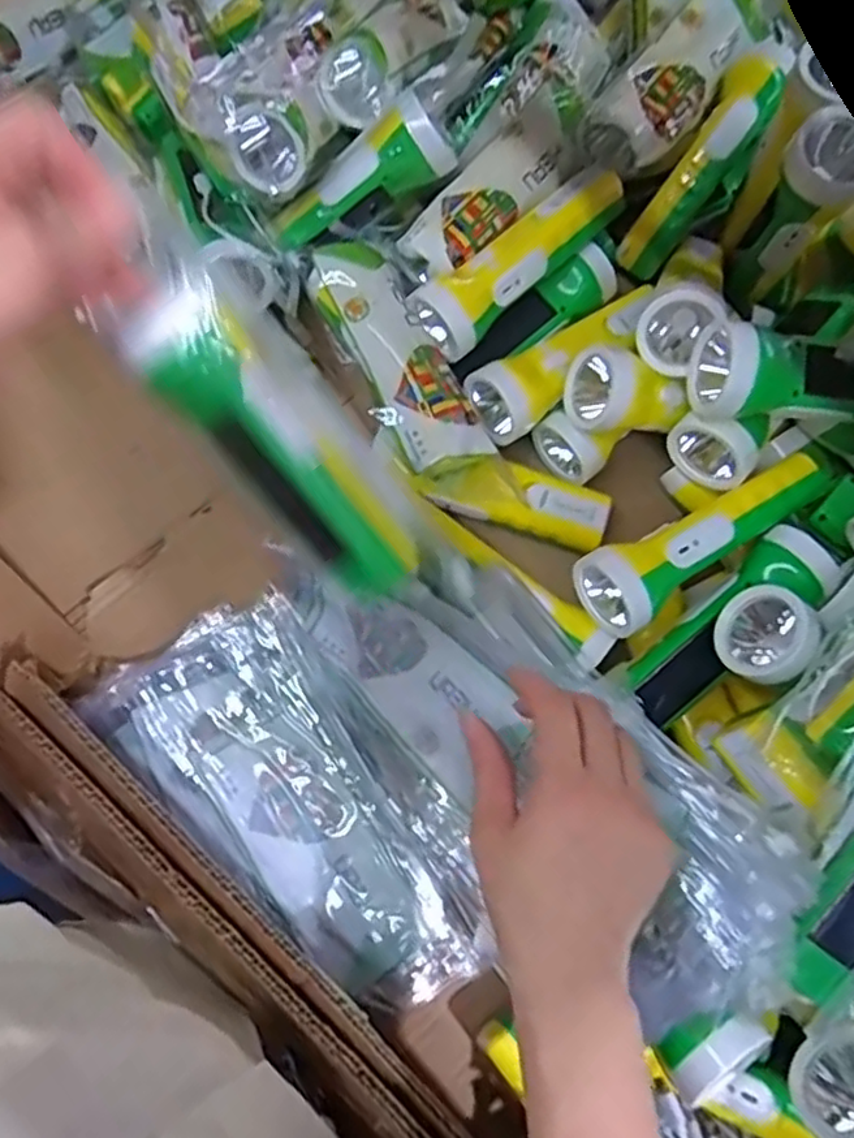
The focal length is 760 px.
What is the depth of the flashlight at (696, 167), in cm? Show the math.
Edge pixels: (776, 54), (635, 279)
True span: about 18.7 cm
Span in pixels = sqrt((776 - 635)^2 + (279 - 54)^2) = 266 px
Depth = focal length * true span / span in pixels = 760 * 18.7 / 266 = 53.4 cm
